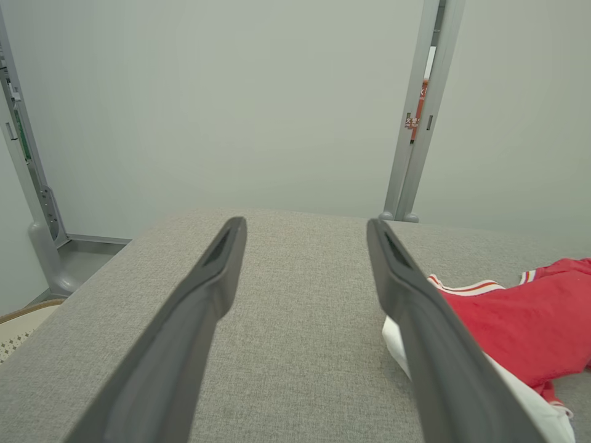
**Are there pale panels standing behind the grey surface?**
Yes, pale panels stand behind the grey surface.

**Tell me how far into the scene pixel (161, 360) sits, measured from the camera. I need it in cm. A rough figure will do.**
About 6 centimetres

**Could you figure out which of pixel (52, 411) and the point at (565, 313) is farther away?**
The point at (565, 313)

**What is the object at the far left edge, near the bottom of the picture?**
It looks like part of a cream-coloured basket with small holes in its side.

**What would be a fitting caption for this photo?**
A robot gripper hovers over a grey surface with crumpled clothing off to one side.

